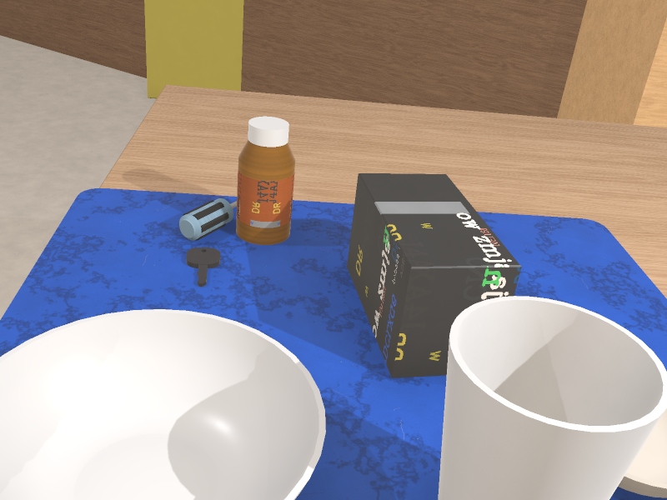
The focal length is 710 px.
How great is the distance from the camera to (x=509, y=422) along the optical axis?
0.247 m

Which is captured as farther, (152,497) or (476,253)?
(476,253)

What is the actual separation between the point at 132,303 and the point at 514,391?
0.257 meters

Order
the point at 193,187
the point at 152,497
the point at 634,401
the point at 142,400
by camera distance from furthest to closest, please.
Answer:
the point at 193,187 > the point at 142,400 > the point at 152,497 > the point at 634,401

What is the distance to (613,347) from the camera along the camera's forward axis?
0.297 metres

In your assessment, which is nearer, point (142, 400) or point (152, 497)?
point (152, 497)

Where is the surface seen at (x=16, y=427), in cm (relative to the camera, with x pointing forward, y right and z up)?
(32.8, -14.7, -8.3)

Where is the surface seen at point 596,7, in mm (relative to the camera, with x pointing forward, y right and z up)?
(2242, 836, 770)

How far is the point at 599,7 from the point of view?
7.275 ft

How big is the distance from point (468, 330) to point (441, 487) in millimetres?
70

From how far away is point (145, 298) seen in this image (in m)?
0.470

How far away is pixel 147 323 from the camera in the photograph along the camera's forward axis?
37.5cm

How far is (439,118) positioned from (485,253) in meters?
0.495

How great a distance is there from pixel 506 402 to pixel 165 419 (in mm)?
193

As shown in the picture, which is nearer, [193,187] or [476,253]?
[476,253]

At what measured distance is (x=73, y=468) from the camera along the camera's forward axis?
0.333m

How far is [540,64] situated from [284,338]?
8.378 ft

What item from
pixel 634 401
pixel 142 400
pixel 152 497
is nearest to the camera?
pixel 634 401

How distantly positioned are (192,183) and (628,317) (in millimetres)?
379

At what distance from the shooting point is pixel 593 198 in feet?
2.278

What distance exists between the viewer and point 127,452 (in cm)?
34.6

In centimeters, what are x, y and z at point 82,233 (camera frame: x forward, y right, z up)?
(53.7, -19.1, 1.2)

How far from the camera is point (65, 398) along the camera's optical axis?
13.87 inches
